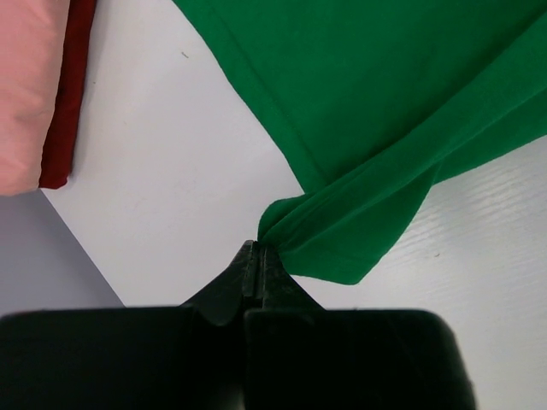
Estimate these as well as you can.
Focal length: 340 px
Operator: Where along the depth axis is pixel (378, 277), counting from the camera? Roughly is fine.
Robot: Roughly 244 millimeters from the viewpoint.
Operator: Estimate the camera's range to pixel (382, 68). Roughly is fine.
Robot: Close to 193 millimeters.
Operator: Which is further off, pixel (174, 228) or pixel (508, 348)?
Robot: That's pixel (174, 228).
Operator: distance from camera to pixel (87, 102)? Roughly is fine.
Robot: That's 312 millimeters.
Operator: Depth estimate for pixel (92, 66), please. Roughly is fine.
Robot: I'd say 293 millimeters.
Operator: Can you tell how far pixel (394, 176) is from the camera? Roughly is fine.
Robot: Maybe 192 millimeters.
Operator: need distance pixel (382, 68) to pixel (92, 66)
Roughly is fine.
Robot: Best guess: 249 millimeters.
